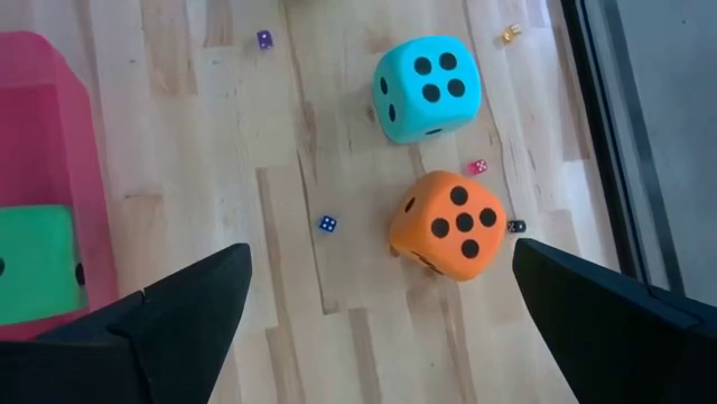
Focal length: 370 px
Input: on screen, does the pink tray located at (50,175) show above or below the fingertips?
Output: above
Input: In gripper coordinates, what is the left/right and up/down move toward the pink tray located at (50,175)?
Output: left: 0.283 meters, then down: 0.037 meters
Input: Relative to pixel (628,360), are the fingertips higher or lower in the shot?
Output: higher
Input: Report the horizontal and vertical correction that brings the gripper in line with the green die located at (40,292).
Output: left: 0.225 meters, then down: 0.089 meters
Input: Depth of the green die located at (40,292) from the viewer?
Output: 0.245 meters
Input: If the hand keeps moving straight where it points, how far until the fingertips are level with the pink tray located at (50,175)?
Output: 0.213 meters
